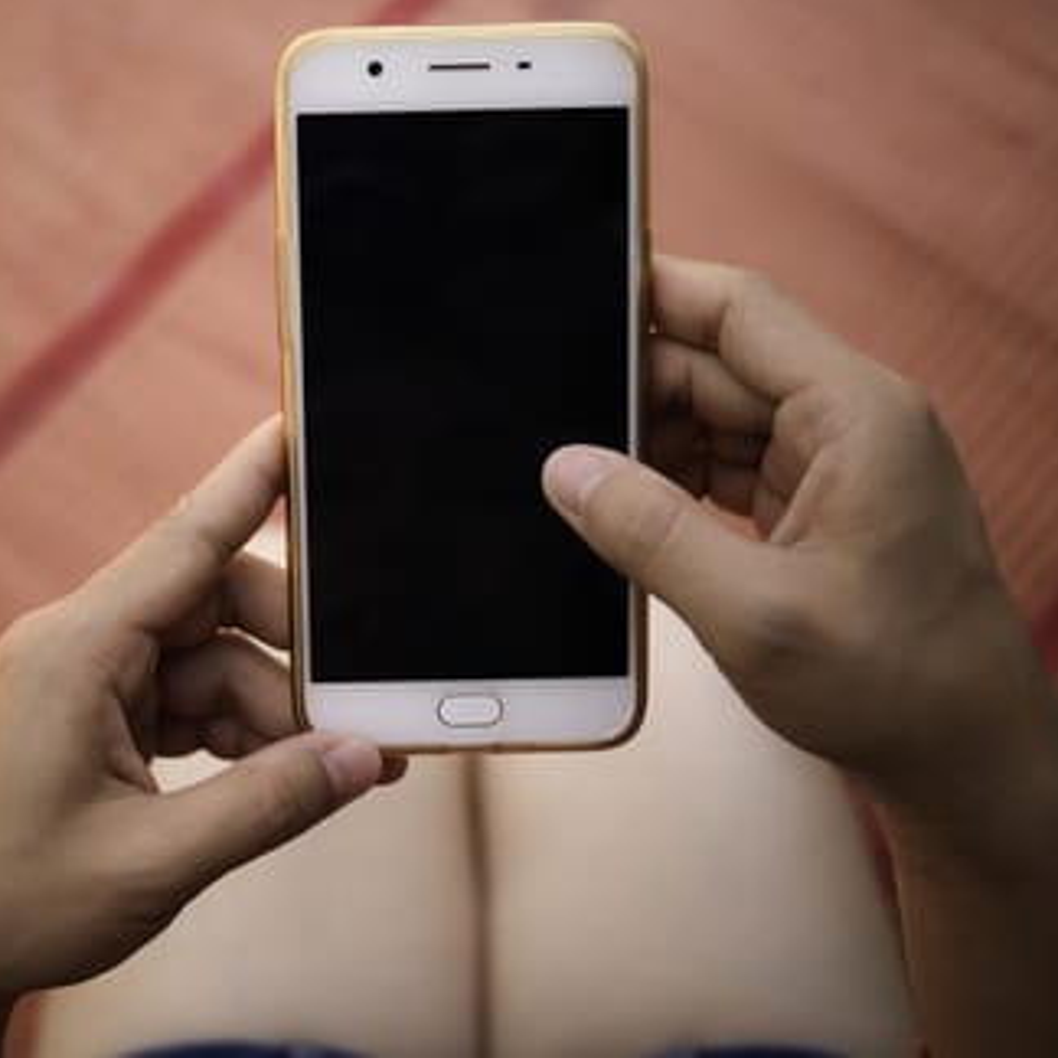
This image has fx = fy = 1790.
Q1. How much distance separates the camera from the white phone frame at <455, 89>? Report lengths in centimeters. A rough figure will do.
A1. 37 cm

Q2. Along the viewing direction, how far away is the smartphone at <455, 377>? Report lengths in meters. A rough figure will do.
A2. 0.38 m

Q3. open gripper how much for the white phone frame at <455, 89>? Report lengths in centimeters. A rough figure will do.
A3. 7 cm

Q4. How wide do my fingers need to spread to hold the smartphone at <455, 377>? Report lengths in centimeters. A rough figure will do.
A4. 7 cm

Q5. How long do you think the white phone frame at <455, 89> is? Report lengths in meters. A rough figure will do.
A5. 0.15 m

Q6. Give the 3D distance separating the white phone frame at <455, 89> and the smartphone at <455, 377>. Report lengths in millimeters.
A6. 60 mm

